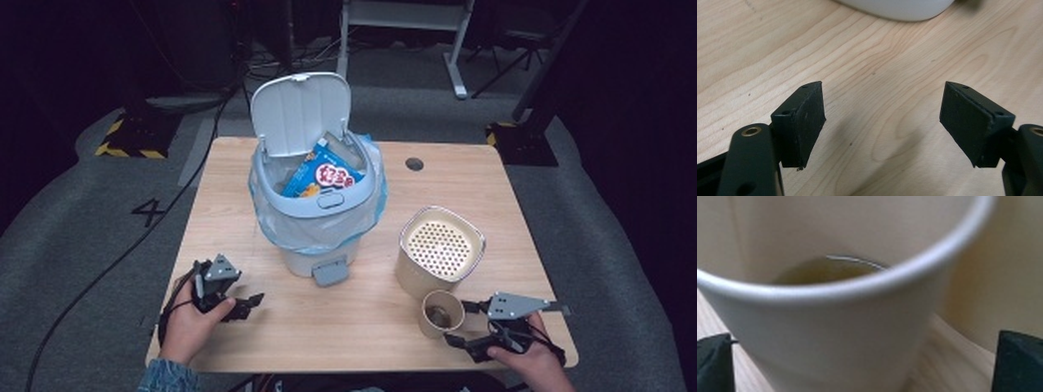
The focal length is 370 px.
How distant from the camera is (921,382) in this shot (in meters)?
0.14

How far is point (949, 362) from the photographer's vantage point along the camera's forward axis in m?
0.14

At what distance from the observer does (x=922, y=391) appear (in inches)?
5.41

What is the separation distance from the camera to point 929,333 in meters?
0.15

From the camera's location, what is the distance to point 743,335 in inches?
2.82

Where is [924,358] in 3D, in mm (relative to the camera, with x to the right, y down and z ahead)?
(21, 26, 146)

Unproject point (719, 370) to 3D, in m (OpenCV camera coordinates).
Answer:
(-0.034, 0.017, 0.080)

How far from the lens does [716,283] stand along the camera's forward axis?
0.192ft

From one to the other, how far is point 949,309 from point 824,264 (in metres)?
0.05

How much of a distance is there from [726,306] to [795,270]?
7.8 cm

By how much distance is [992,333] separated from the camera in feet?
0.47

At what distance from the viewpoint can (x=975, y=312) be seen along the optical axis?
146mm

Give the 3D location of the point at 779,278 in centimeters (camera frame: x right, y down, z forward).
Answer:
(-3.4, -0.6, 13.8)

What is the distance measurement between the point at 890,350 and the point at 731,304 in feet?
0.15

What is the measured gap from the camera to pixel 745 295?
58mm

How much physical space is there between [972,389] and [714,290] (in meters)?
0.11
